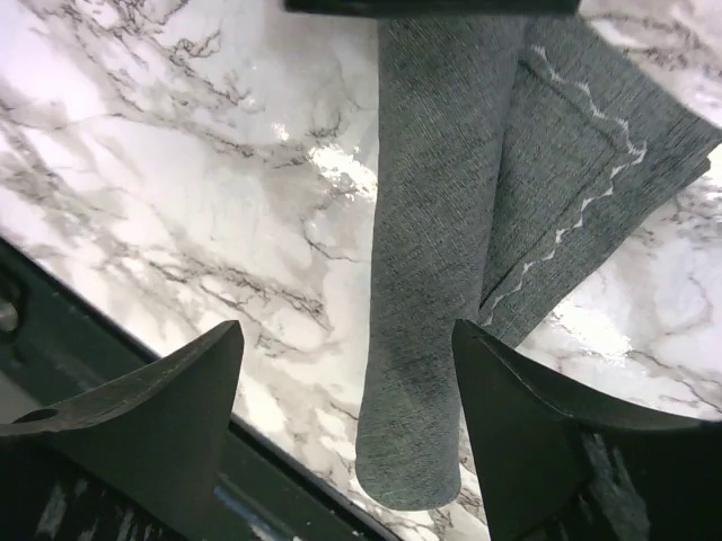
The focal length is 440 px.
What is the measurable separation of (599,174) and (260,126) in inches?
6.53

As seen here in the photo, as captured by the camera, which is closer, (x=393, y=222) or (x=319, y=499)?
(x=393, y=222)

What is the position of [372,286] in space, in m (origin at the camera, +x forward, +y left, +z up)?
(0.197, -0.004, -0.006)

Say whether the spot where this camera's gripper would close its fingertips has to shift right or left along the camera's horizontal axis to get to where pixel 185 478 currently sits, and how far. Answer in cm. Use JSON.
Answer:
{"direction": "left", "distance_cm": 3.5}

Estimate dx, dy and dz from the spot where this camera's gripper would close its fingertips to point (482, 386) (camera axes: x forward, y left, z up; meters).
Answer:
(-0.034, -0.037, -0.010)

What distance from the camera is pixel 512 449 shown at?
0.092 meters

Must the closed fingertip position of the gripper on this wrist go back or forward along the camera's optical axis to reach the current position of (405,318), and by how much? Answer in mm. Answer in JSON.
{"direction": "forward", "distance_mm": 36}

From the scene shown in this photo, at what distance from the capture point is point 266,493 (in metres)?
0.327

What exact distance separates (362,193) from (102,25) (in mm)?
180

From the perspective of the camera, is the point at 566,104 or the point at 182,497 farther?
the point at 566,104

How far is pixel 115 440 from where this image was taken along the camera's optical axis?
0.074m

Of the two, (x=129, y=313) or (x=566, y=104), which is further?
(x=129, y=313)

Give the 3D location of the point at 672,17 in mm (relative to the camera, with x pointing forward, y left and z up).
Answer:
(161, -113, 94)

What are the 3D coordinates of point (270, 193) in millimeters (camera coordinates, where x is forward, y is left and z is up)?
(245, 52, 44)

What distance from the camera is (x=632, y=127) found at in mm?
176

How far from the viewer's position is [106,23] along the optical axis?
0.808ft

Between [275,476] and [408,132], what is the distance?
0.859ft

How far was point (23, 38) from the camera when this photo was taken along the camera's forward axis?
10.67 inches

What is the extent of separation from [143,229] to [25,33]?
13.6 cm

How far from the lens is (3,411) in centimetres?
42.7

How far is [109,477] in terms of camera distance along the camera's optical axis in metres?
0.073

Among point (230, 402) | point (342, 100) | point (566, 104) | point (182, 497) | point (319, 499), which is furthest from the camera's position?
point (319, 499)

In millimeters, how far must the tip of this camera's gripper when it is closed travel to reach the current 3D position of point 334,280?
101

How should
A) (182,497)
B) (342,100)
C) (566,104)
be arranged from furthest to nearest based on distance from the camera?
(342,100)
(566,104)
(182,497)

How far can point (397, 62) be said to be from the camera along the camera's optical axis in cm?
16.9

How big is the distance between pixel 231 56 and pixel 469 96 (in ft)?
0.434

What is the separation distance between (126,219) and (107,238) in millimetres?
26
